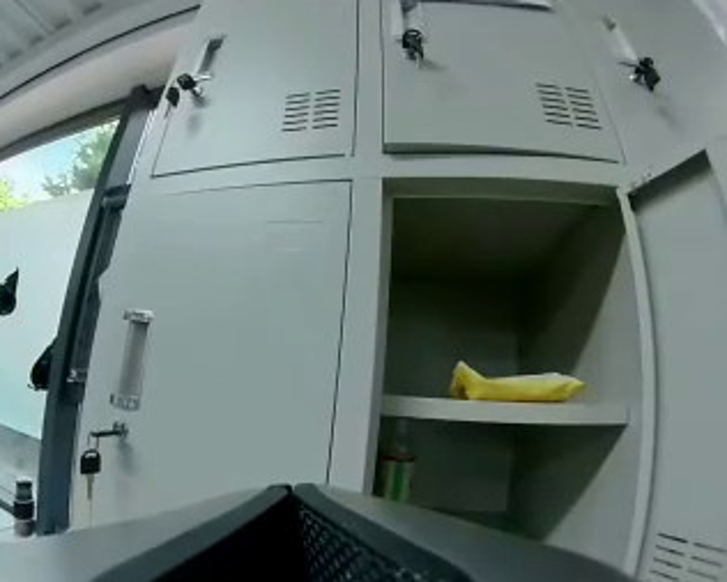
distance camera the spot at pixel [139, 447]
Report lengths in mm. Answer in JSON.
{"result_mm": 281}
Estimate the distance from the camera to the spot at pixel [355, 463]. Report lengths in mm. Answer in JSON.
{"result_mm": 267}
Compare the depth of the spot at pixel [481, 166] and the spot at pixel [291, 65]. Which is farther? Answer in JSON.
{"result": "spot at pixel [291, 65]"}
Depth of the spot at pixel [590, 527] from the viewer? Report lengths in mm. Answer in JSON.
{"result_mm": 319}
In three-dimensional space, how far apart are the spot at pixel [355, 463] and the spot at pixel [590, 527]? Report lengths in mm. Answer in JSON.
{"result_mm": 299}
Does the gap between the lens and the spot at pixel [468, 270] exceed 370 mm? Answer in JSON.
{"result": true}
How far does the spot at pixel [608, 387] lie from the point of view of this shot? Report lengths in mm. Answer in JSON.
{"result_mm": 350}
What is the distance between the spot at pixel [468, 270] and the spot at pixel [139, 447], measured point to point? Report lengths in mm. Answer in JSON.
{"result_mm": 587}
